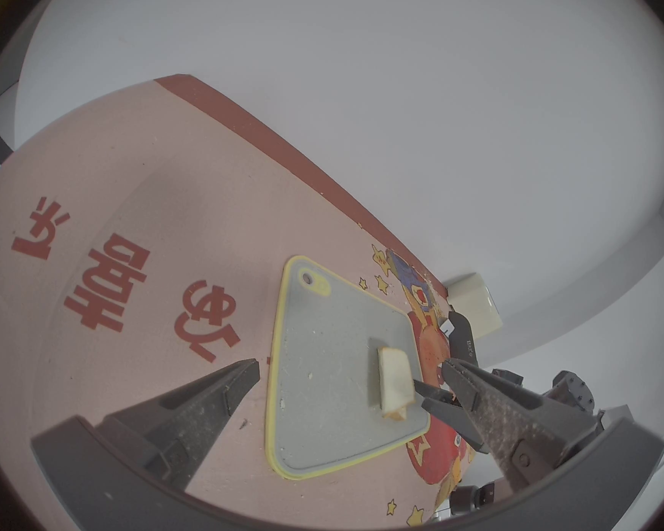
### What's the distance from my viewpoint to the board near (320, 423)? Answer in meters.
It's 0.133 meters away.

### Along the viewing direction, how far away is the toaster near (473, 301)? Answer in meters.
It's 0.633 meters away.

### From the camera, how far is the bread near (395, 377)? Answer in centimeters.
20.1 centimeters or so.

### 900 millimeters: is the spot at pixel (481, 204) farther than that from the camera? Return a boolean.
false

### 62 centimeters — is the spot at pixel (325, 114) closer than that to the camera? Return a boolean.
true

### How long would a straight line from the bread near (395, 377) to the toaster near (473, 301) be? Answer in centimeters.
They're about 63.0 centimeters apart.

